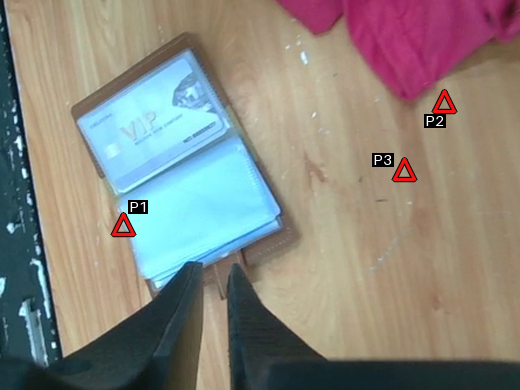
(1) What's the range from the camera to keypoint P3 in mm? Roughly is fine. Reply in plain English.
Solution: The camera is 322 mm from keypoint P3.
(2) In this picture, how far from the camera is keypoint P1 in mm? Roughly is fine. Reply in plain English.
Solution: I'd estimate 351 mm.
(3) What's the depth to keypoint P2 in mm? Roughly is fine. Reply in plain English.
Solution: It's 319 mm away.
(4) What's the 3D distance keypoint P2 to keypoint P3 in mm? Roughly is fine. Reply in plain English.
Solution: ~48 mm
